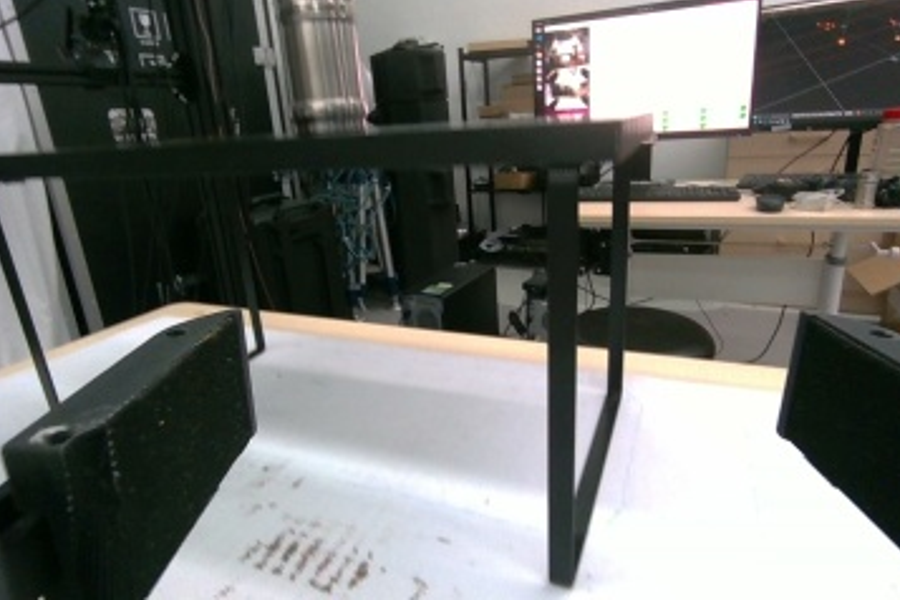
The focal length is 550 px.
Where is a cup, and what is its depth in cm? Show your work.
Pixel: (323, 61)
Edges: (288, 67), (358, 58)
Size in pixels = sqrt((358 - 288)^2 + (67 - 58)^2) = 71 px
Actual size: about 3.6 cm
Depth = focal length * actual size / size in pixels = 550 * 3.6 / 71 = 27.9 cm
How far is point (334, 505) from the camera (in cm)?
33.5
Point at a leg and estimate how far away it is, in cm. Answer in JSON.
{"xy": [560, 374], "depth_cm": 22.7}
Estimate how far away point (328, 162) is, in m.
0.24
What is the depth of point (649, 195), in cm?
146.6
